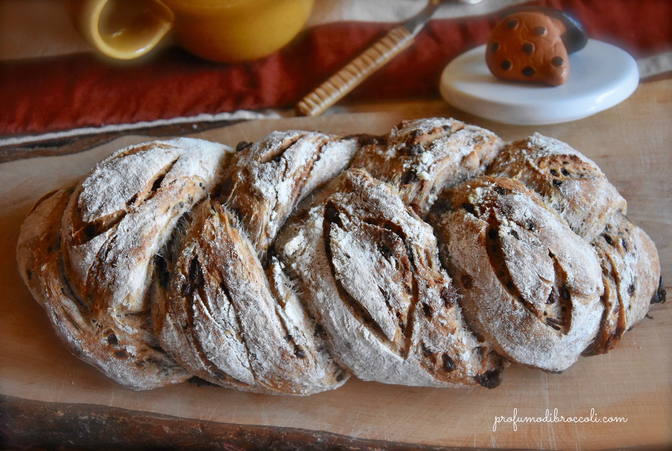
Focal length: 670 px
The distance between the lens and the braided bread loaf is 32.0cm.
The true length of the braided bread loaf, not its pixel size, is 31.2cm.
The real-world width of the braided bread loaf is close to 12.3cm.
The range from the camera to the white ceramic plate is 41.8cm.
